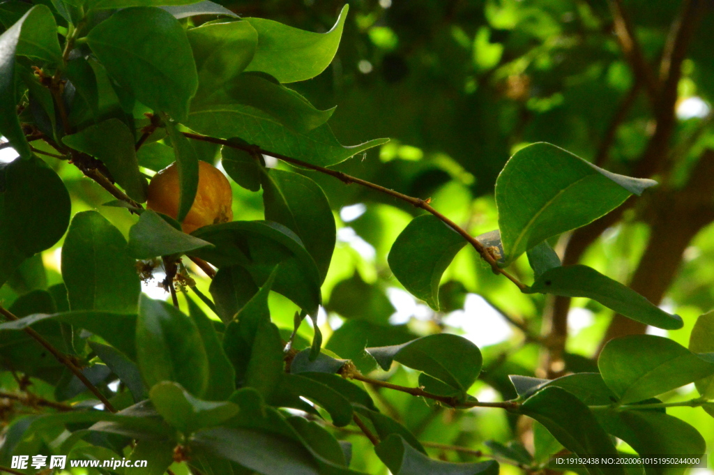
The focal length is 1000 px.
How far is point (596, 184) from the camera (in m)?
0.295
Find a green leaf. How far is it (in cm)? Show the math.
Pixel: (271, 132)
Edge pixels: (191, 111), (387, 141)
Size in pixels = sqrt((387 - 191)^2 + (141 - 111)^2) = 198 px
Physical size: about 6.4 cm
Distance from the camera = focal length * physical size / size in pixels = 1000 * 6.4 / 198 = 32.3 cm
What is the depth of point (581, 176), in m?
0.293
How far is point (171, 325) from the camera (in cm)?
25.7
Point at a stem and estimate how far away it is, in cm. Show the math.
Pixel: (372, 186)
Edge pixels: (183, 132), (526, 287)
Size in pixels = sqrt((526 - 183)^2 + (287 - 132)^2) = 376 px
Physical size: about 12.2 cm
Distance from the camera = focal length * physical size / size in pixels = 1000 * 12.2 / 376 = 32.4 cm
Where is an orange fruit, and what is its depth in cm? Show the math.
Pixel: (203, 201)
Edge pixels: (148, 190), (232, 203)
Size in pixels = sqrt((232 - 148)^2 + (203 - 190)^2) = 85 px
Physical size: about 2.8 cm
Distance from the camera = focal length * physical size / size in pixels = 1000 * 2.8 / 85 = 32.9 cm
